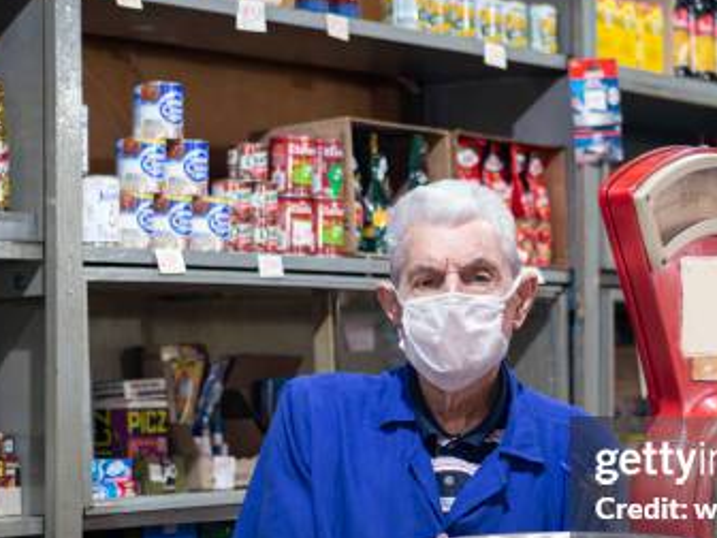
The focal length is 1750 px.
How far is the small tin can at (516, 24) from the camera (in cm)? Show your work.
Endpoints: (515, 0), (517, 48)
Actual size: about 11.8 cm
Apparent size = sqrt((517 - 515)^2 + (48 - 0)^2) = 48 px
Distance from the camera = focal length * actual size / apparent size = 1750 * 11.8 / 48 = 430.2 cm
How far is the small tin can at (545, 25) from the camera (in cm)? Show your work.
Endpoints: (543, 3), (544, 53)
Actual size: about 12.4 cm
Apparent size = sqrt((544 - 543)^2 + (53 - 3)^2) = 50 px
Distance from the camera = focal length * actual size / apparent size = 1750 * 12.4 / 50 = 434.0 cm
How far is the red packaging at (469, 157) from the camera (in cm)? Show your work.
Endpoints: (468, 135), (468, 180)
Actual size: about 10.5 cm
Apparent size = 180 - 135 = 45 px
Distance from the camera = focal length * actual size / apparent size = 1750 * 10.5 / 45 = 408.3 cm
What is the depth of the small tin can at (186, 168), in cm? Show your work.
Endpoints: (186, 138), (186, 196)
Actual size: about 11.6 cm
Apparent size = 196 - 138 = 58 px
Distance from the camera = focal length * actual size / apparent size = 1750 * 11.6 / 58 = 350.0 cm
